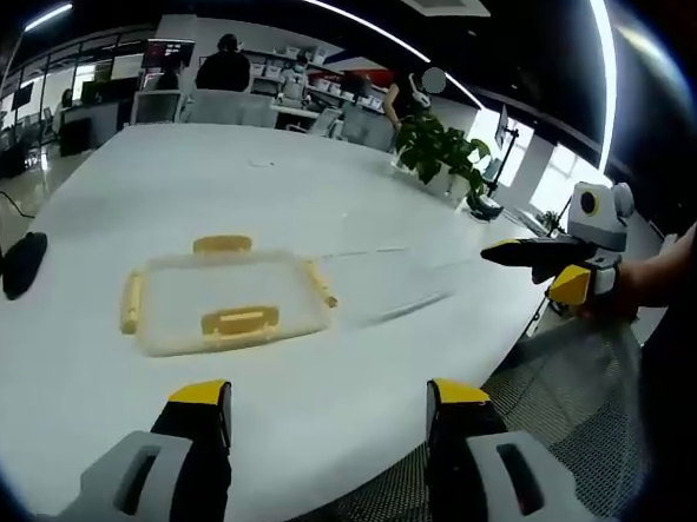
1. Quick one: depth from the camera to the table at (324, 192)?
around 49.9 cm
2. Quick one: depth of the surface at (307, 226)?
around 36.0 cm
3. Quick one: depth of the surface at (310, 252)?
around 31.2 cm
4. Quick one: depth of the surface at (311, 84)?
around 439.3 cm
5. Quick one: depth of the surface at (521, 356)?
around 29.4 cm
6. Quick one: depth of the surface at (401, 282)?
around 32.8 cm
